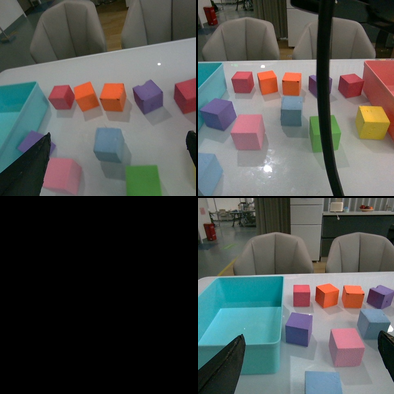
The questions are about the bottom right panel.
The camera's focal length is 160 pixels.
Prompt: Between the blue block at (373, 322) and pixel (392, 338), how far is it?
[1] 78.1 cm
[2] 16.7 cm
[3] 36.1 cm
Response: 3

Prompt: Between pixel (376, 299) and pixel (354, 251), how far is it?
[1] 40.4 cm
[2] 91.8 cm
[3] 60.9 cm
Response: 3

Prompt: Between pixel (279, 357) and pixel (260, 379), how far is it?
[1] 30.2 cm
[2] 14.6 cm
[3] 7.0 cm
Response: 3

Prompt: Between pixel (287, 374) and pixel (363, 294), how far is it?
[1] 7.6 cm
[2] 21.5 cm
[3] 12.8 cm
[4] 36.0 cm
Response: 4

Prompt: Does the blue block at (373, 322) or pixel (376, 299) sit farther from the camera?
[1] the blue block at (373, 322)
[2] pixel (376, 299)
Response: 2

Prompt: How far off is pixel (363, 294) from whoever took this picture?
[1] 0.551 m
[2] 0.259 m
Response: 1

